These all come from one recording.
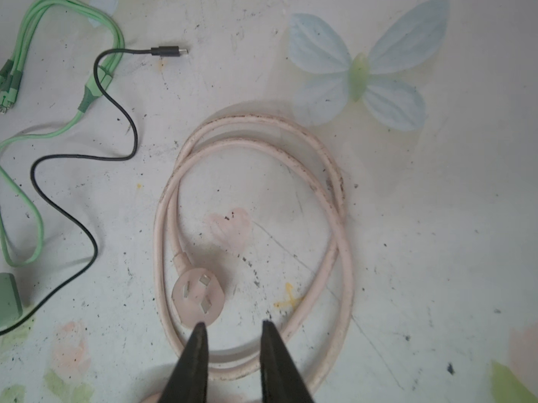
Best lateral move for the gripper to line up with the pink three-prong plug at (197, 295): left.
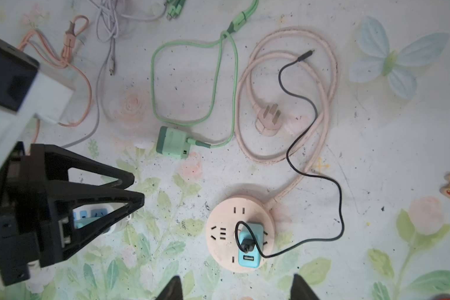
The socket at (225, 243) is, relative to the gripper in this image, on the left.
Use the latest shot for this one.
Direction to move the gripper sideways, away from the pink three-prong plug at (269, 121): left.
